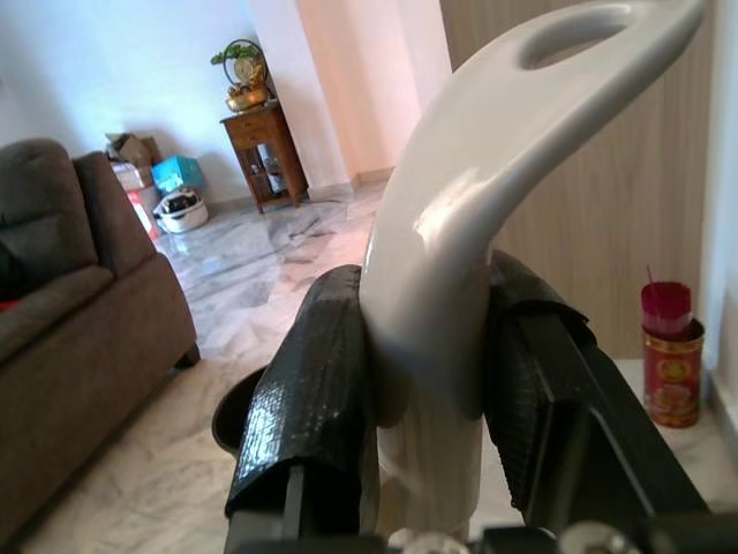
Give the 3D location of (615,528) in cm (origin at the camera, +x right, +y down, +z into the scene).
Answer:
(3.5, 3.8, 6.7)

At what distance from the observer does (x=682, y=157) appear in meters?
0.85

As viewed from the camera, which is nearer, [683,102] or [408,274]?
[408,274]

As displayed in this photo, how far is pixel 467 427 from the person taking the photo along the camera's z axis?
83mm

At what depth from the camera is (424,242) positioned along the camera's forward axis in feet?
0.20

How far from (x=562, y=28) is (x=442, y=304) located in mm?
45

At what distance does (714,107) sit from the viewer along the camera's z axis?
79.8 cm

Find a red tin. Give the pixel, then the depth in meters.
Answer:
(671, 373), 0.870 meters

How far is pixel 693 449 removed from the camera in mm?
884

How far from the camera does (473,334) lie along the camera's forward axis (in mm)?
70

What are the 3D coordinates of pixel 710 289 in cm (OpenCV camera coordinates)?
(63.4, 4.5, 86.4)

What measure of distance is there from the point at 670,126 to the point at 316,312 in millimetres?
979

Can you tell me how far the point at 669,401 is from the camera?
0.90 m

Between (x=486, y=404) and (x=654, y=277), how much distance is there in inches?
42.34

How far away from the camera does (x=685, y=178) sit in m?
0.87

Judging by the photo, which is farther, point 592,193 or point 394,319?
point 592,193
